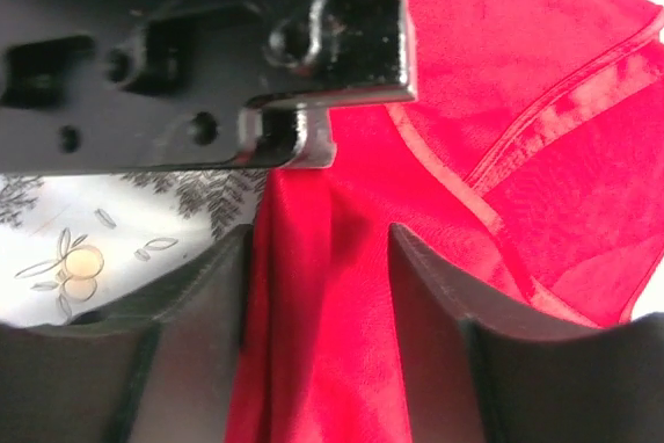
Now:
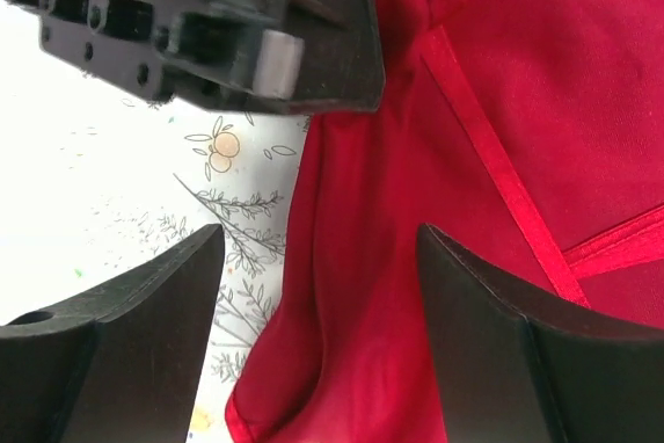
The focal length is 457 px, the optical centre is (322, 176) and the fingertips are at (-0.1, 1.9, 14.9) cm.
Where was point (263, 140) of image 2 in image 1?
[133, 240]
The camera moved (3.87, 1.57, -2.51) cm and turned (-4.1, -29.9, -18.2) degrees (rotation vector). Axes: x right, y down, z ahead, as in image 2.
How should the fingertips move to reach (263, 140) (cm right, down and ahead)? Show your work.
Match in image 1: (133, 240)
Lens distortion: small
With the camera's turn undone = (133, 240) rotated by (4.1, 29.9, 18.2) degrees = (374, 182)
Parallax in x = 374 - 263 = 111 px
Pixels from centre = 374 - 322 = 52 px
Depth = (focal length · move right - pixels from centre · move ahead) / parallax = (457 · 3.87 - 52 · (-2.51)) / 111 = (1768.59 - (-130.52)) / 111 = 1899.11 / 111 = 17.1 cm
Right of the camera = (x - centre x) · depth / focal length = (263 - 322) · 17.1 / 457 = -2.2 cm
Down from the camera = (y - centre y) · depth / focal length = (140 - 176) · 17.1 / 457 = -1.3 cm
Offset = (right, down, depth) - fingertips = (-2.2, -1.3, 17.1) - (-0.1, 1.9, 14.9) = (-2.1, -3.2, 2.2) cm
Between the fingers? no
